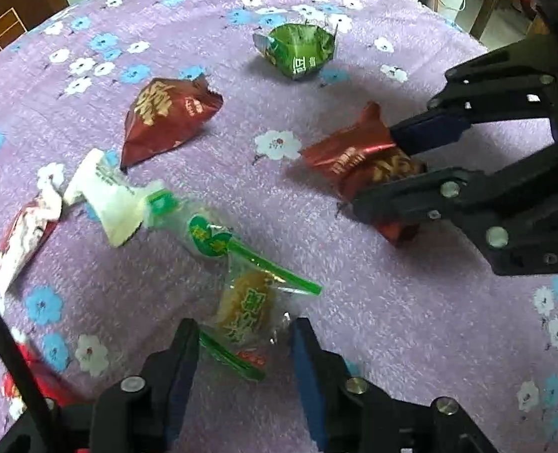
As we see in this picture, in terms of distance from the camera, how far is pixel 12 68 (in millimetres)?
194

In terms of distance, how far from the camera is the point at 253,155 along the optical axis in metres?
0.158

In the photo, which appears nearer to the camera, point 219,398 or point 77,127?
point 219,398

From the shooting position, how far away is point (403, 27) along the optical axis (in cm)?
22.0

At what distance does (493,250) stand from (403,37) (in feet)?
0.727

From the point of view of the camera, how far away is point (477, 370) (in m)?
0.115

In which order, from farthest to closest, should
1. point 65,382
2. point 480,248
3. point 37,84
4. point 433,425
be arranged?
1. point 37,84
2. point 65,382
3. point 480,248
4. point 433,425

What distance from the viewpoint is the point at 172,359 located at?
0.283ft

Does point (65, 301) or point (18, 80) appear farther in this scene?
point (18, 80)

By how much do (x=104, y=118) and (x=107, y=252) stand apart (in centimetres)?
9.8

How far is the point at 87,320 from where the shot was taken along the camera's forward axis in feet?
0.390

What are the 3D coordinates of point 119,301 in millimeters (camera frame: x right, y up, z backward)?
(-73, -34, -124)

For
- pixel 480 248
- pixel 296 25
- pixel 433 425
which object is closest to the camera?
pixel 433 425

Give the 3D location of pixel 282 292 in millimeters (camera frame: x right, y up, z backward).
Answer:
(2, -27, -127)

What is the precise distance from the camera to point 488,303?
12.9 cm

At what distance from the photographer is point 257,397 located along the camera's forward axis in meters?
0.111

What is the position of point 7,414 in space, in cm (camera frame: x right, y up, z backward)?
(-14.2, -9.8, -9.0)

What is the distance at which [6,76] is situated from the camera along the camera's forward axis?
0.191 meters

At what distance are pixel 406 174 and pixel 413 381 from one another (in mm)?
91

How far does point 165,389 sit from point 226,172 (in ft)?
0.358

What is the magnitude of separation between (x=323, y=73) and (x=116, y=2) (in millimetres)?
253

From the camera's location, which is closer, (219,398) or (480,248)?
(480,248)

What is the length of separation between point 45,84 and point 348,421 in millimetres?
310
